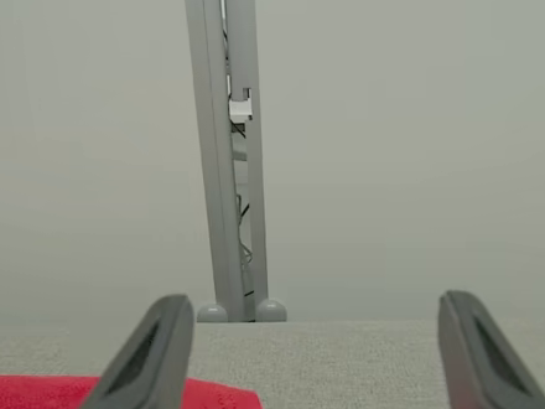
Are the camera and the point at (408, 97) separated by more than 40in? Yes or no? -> No.
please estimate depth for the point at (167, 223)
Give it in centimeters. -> 70.7cm.
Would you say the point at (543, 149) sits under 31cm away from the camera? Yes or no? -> No.
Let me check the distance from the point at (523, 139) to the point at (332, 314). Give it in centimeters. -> 30.1cm.
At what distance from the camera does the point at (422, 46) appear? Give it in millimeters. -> 625mm.
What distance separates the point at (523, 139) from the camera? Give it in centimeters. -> 64.6cm.
